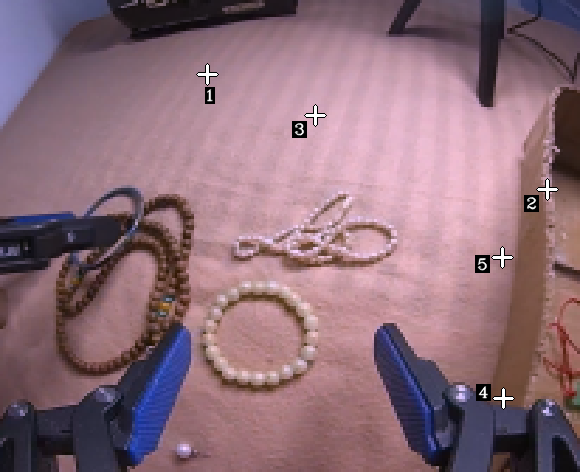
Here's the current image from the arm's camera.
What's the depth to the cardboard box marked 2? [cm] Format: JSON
{"answer_cm": 10.3}
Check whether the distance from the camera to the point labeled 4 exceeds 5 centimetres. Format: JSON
{"answer": true}
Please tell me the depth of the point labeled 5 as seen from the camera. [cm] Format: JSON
{"answer_cm": 15.7}
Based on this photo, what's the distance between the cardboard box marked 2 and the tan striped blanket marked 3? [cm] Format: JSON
{"answer_cm": 16.6}
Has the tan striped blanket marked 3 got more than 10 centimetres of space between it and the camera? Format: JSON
{"answer": true}
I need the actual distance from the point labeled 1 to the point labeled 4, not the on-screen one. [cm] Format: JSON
{"answer_cm": 32.8}
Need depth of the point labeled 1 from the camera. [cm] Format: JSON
{"answer_cm": 27.7}
